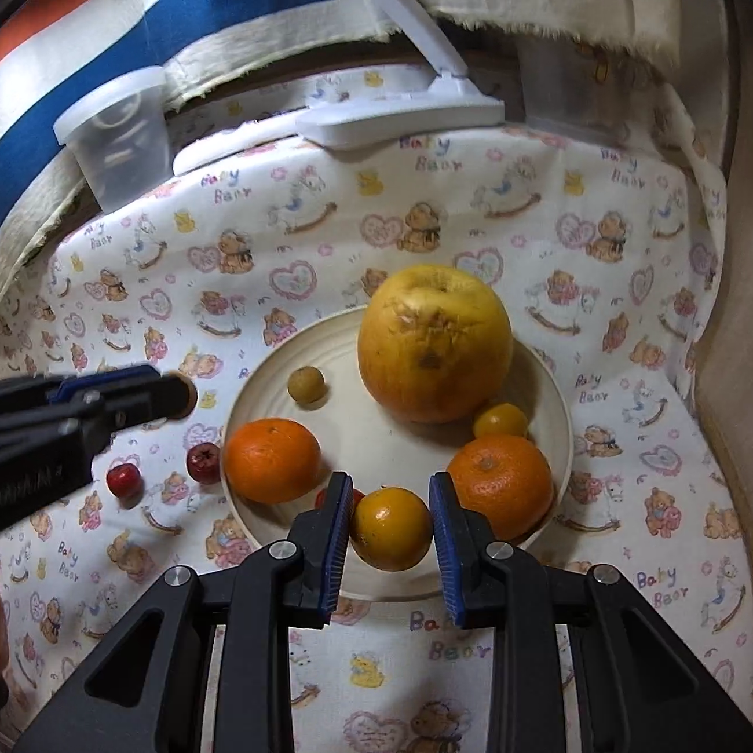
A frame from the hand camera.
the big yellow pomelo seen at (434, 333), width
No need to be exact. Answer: 79 mm.
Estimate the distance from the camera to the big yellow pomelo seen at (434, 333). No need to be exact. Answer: 159 mm.
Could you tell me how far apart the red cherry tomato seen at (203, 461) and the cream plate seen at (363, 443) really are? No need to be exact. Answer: 97 mm.
